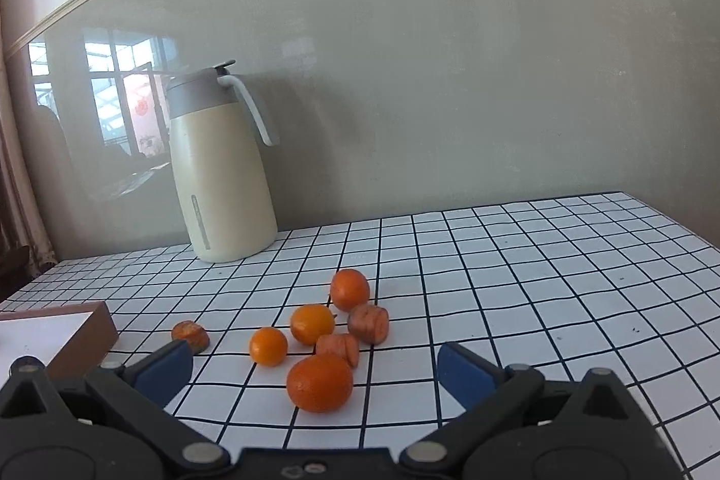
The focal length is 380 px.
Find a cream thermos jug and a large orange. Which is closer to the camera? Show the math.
Cream thermos jug: at (224, 196), depth ≈ 50.0 cm
Large orange: at (320, 380), depth ≈ 22.5 cm
Compare the depths: 22.5 < 50.0
Answer: large orange
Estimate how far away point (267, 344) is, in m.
0.287
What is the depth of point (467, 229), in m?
0.476
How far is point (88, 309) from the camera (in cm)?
36.3
